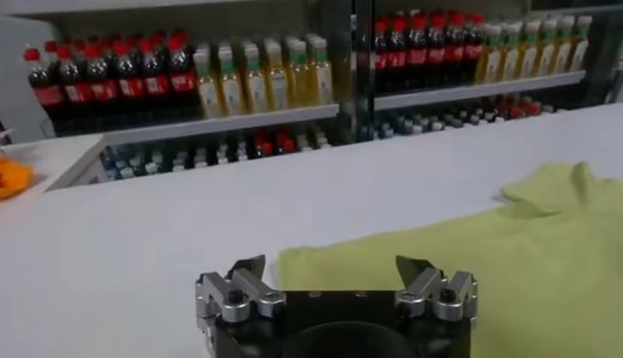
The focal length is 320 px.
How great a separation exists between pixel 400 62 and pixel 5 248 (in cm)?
106.5

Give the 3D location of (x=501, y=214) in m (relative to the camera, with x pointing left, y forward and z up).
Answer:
(-0.222, 0.372, -0.036)

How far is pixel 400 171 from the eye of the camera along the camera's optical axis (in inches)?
18.79

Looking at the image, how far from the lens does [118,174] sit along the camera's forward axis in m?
1.036

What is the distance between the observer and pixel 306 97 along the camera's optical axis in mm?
1049

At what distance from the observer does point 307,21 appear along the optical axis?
1221 millimetres

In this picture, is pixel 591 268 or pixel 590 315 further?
pixel 591 268

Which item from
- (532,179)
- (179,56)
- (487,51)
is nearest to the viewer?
(532,179)

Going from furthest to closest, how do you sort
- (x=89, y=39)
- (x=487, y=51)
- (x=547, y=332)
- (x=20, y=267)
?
1. (x=487, y=51)
2. (x=89, y=39)
3. (x=20, y=267)
4. (x=547, y=332)

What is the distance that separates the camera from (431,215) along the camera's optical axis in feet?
1.247

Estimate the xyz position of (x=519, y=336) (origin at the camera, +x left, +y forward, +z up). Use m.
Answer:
(-0.150, 0.230, -0.110)

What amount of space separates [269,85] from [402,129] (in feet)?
1.786

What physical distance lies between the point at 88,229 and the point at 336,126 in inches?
33.84

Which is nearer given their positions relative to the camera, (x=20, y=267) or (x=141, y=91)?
(x=20, y=267)

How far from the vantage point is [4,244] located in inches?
14.86

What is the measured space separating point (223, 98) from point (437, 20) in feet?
2.444

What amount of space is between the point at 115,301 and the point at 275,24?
45.57 inches

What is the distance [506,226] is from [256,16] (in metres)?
1.142

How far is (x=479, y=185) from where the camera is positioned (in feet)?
1.420

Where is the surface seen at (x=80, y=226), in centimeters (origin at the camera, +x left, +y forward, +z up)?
(29.1, 40.0, -5.3)

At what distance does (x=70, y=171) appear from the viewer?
57.6 centimetres

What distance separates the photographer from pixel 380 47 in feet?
3.373

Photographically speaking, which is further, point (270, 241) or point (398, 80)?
point (398, 80)
